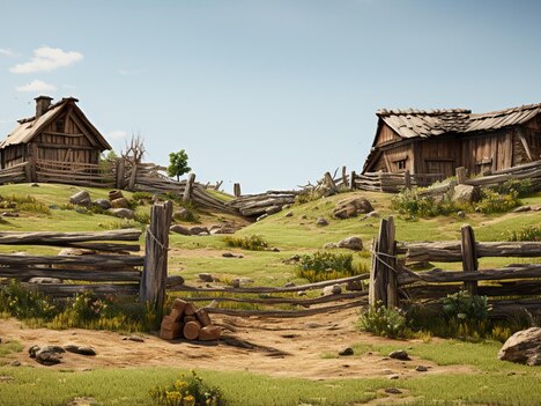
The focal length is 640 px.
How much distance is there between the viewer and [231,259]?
1829cm

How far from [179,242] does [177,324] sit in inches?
397

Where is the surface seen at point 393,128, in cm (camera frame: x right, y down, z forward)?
(703, -423, 3708)

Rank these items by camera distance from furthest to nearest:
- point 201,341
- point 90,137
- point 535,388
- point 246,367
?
point 90,137 → point 201,341 → point 246,367 → point 535,388

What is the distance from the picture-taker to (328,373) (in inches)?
344

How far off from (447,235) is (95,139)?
26090 mm

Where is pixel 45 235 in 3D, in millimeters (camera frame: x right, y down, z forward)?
(-4507, 649, 12805)

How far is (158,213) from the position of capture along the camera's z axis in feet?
39.2

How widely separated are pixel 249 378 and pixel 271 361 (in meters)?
1.67

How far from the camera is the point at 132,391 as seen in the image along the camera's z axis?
23.3 ft

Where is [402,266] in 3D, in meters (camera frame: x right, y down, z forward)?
(2.43, 1.17, 11.90)

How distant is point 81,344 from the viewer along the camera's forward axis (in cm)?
972

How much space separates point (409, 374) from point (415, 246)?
380cm

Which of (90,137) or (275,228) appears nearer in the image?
(275,228)

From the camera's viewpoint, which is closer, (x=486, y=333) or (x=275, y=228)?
(x=486, y=333)

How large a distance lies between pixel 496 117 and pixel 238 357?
94.5 feet

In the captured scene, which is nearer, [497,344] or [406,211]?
[497,344]

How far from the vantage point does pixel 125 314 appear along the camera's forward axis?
38.0 ft

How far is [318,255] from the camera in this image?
55.0 ft

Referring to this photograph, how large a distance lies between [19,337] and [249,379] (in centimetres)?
422

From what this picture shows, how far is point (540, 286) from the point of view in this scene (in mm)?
11792

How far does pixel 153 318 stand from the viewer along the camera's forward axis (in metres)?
11.4

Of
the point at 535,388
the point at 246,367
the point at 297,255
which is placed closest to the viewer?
the point at 535,388
